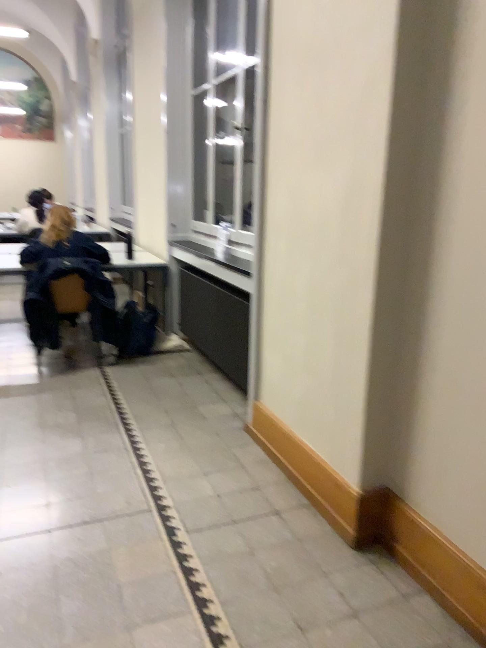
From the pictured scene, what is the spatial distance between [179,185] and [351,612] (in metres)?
3.43

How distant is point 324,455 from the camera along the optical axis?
7.41ft

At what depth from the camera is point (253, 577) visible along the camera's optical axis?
1887mm

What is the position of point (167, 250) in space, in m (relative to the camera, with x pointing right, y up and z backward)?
(-0.63, 0.55, -4.48)

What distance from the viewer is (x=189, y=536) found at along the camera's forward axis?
6.84ft

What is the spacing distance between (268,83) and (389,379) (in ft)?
4.87

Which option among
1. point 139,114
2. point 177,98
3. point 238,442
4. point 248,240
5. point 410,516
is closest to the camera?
point 410,516

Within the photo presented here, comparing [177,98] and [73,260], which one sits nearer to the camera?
[73,260]

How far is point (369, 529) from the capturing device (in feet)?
6.86

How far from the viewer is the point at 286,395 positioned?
2.55 m

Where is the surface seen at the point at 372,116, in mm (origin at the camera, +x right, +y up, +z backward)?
(440, 677, -1814)

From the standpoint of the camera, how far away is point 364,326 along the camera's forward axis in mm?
1975

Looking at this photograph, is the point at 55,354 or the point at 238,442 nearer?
the point at 238,442

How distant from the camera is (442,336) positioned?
1.73 metres

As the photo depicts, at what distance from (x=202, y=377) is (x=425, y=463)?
2.22m

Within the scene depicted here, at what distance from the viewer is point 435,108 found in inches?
66.9

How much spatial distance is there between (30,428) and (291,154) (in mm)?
2034

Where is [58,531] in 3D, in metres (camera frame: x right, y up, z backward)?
(-0.72, -0.84, -2.10)

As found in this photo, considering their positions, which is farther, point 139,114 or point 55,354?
point 139,114

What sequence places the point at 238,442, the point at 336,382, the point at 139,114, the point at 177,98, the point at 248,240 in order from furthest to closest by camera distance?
the point at 139,114 → the point at 177,98 → the point at 248,240 → the point at 238,442 → the point at 336,382

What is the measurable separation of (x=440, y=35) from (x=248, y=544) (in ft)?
6.17

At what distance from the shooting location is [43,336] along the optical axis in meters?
3.87

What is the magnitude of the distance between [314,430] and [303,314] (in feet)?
1.66
